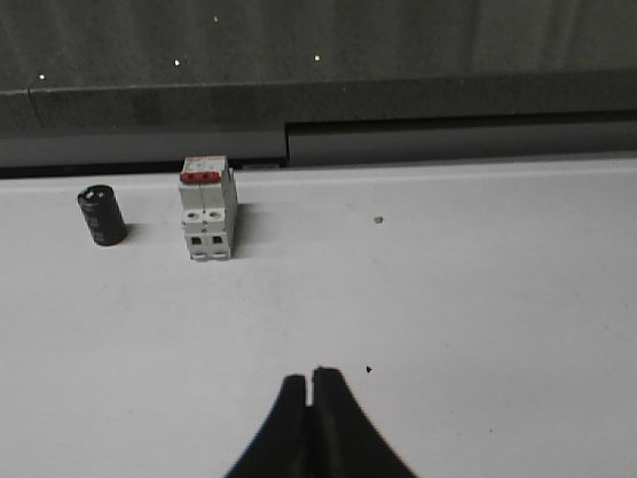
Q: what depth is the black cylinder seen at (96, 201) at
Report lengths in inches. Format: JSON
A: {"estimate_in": 18.6}
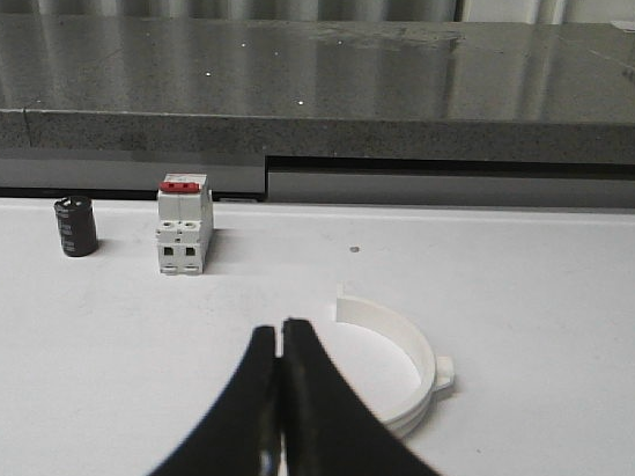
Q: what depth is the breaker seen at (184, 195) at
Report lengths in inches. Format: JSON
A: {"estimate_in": 17.9}
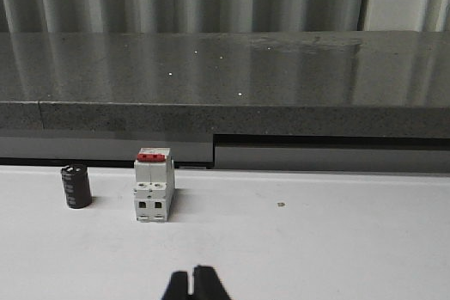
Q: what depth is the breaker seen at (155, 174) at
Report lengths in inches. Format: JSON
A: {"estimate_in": 18.2}
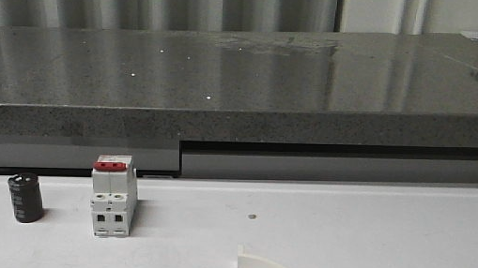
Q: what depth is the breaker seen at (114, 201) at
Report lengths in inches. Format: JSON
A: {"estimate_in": 17.8}
